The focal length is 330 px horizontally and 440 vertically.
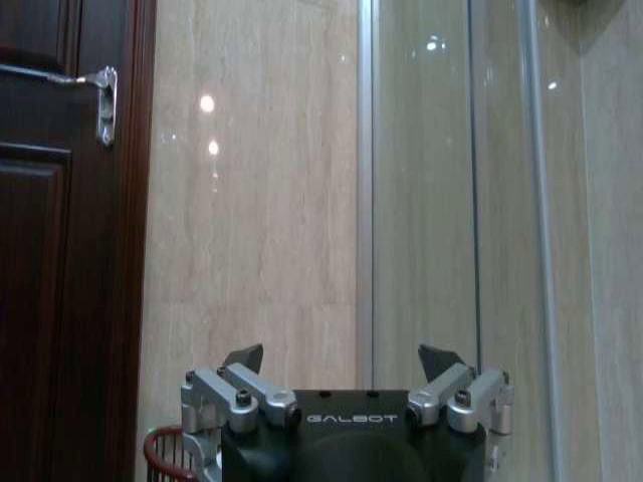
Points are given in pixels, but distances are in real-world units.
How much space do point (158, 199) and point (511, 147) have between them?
2.289 ft

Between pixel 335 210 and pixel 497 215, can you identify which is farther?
pixel 335 210

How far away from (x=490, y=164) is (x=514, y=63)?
11.1 centimetres

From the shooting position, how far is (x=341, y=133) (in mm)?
872

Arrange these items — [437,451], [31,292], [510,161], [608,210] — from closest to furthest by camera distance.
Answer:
1. [437,451]
2. [510,161]
3. [31,292]
4. [608,210]

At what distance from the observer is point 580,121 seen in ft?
3.755

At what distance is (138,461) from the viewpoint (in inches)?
26.80

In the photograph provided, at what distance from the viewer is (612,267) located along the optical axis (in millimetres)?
1030

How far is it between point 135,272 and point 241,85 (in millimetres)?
410

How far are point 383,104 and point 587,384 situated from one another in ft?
2.953

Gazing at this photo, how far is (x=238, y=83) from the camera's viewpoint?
0.807 m

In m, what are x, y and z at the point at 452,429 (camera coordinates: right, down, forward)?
(0.052, 0.057, 0.135)

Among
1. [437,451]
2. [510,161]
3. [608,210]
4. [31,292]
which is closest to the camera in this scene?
[437,451]

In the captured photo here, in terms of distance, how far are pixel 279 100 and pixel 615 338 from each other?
1.134 metres

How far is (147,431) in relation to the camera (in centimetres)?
69.0

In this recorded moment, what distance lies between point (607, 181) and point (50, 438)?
5.391 ft

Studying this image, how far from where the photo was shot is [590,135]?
1.126 metres

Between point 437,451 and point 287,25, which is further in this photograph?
point 287,25

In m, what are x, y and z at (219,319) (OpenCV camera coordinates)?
(-0.245, 0.126, 0.748)

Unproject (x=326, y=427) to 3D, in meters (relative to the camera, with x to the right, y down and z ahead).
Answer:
(0.000, 0.054, 0.130)

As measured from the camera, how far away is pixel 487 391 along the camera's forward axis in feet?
0.490

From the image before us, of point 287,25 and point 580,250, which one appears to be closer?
point 287,25

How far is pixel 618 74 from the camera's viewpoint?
1065 millimetres
